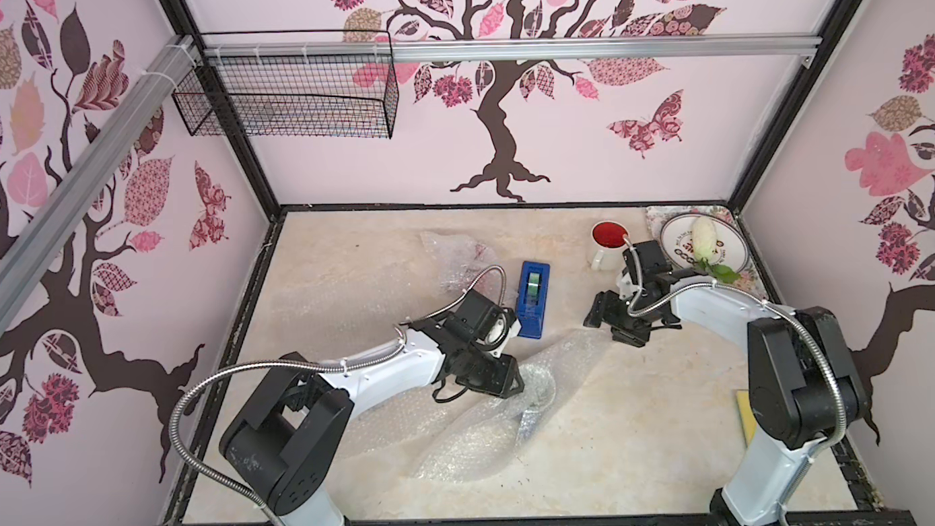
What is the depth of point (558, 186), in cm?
123.6
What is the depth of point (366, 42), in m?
0.94
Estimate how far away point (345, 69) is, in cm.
94.1
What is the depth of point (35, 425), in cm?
61.3
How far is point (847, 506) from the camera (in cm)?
80.2
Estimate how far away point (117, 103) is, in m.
0.75
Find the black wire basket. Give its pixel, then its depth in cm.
(331, 96), 80.6 cm
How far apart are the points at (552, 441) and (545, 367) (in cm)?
13.3
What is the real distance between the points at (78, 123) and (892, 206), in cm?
124.8
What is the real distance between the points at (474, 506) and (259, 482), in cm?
44.6
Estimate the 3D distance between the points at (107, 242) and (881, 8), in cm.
131.9
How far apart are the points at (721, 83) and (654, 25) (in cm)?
22.3
